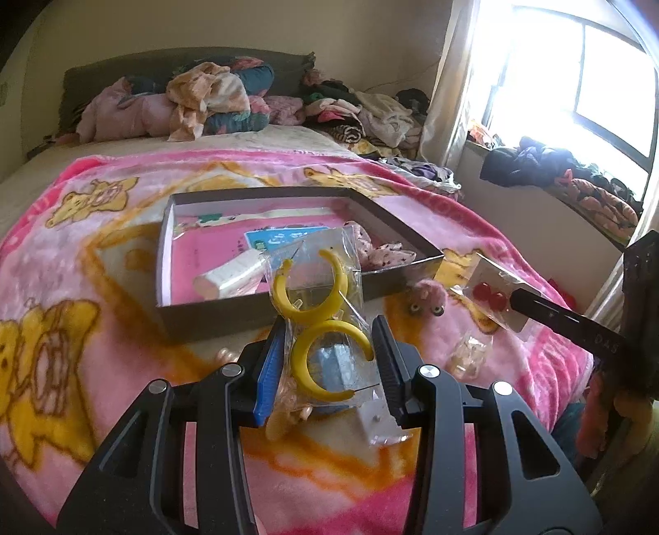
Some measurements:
Input: Give me the range from the camera to the shallow dark box located at (263, 307).
Output: 0.19 metres
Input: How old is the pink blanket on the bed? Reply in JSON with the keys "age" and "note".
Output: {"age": null, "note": "The blanket's age can't be told from the photo."}
Input: Please give distance of the spot at (434, 378) from the shallow dark box located at (263, 307).
Output: 0.14 metres
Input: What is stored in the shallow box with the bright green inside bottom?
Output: The bottom of the box is pink, not green, and it holds a white roll-shaped item, a blue card and a bunched-up piece of fabric, among other things.
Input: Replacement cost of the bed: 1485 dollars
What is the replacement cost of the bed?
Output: 1485 dollars
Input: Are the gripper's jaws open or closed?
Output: The gripper is open, with a clear gap between its two jaws.
